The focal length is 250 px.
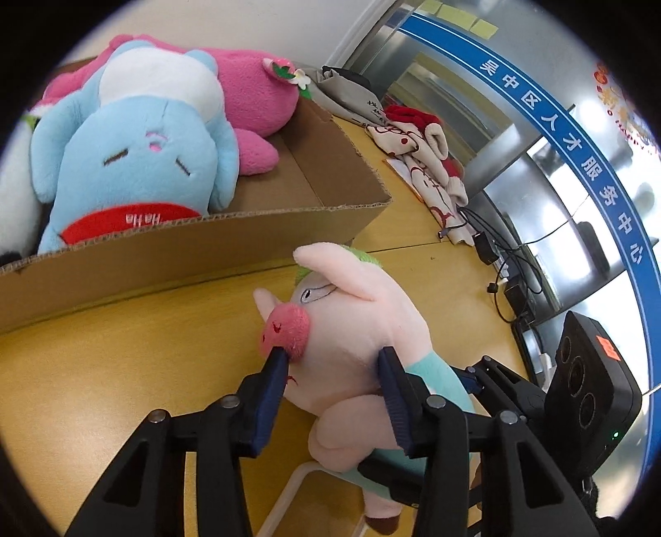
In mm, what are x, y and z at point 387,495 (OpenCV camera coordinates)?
(32, 121, 105)

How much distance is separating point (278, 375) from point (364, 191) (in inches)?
7.52

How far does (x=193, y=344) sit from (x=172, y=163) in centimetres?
11.4

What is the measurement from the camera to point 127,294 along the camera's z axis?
0.13 metres

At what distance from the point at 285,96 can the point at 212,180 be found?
15.9 cm

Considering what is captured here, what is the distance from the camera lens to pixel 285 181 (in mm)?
269

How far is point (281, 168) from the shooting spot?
0.912 feet

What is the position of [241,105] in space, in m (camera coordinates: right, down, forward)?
(-0.090, -0.179, 0.195)

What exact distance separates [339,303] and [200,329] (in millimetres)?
102

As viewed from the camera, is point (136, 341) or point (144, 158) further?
point (136, 341)

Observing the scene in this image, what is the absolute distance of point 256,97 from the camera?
19.7cm

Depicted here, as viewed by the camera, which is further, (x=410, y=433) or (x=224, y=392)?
(x=224, y=392)

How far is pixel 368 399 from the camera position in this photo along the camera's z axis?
10.9cm

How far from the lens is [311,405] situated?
123 mm

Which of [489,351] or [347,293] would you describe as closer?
[347,293]

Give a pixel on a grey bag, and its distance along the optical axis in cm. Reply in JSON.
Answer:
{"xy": [351, 95], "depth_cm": 52.9}

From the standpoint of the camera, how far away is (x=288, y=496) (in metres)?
0.12

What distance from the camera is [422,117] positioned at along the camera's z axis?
47.4 cm

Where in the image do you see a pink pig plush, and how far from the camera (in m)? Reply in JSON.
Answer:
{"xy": [355, 326], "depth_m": 0.117}

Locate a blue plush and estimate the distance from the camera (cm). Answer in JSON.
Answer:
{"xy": [136, 145], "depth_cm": 8.3}

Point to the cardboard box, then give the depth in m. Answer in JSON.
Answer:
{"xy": [186, 244], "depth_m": 0.117}
